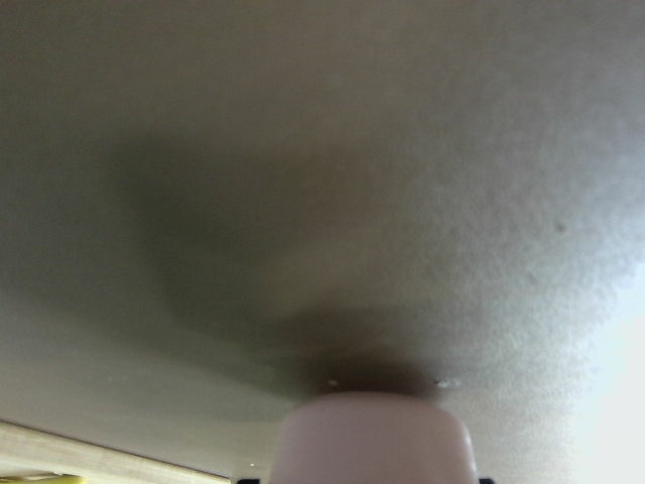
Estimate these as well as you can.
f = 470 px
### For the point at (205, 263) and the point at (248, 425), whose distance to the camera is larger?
point at (248, 425)

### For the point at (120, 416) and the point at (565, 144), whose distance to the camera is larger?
point at (120, 416)

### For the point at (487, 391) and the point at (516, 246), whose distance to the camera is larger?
point at (487, 391)

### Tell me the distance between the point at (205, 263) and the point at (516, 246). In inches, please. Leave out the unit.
2.1

